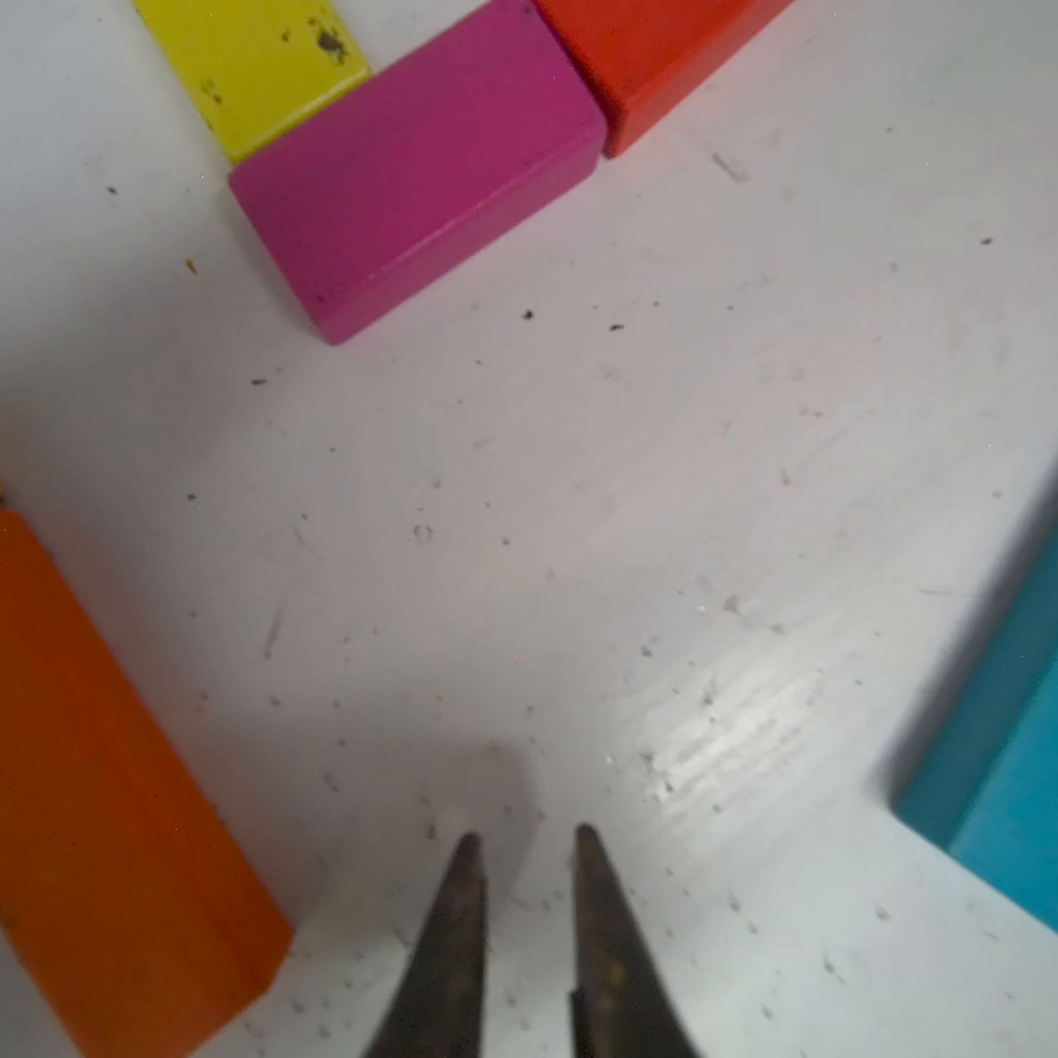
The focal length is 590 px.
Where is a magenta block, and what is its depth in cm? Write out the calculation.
Position in the image: (382, 192)
Edge pixels: (276, 262), (575, 68)
Size in the image = sqrt((575 - 276)^2 + (262 - 68)^2) = 356 px
Physical size ≈ 5.9 cm
Distance from the camera = focal length * physical size / size in the image = 590 * 5.9 / 356 = 9.8 cm
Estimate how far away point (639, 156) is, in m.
0.116
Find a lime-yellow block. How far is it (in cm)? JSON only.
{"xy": [264, 60], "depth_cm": 10.1}
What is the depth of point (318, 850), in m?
0.109
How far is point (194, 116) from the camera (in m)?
0.113
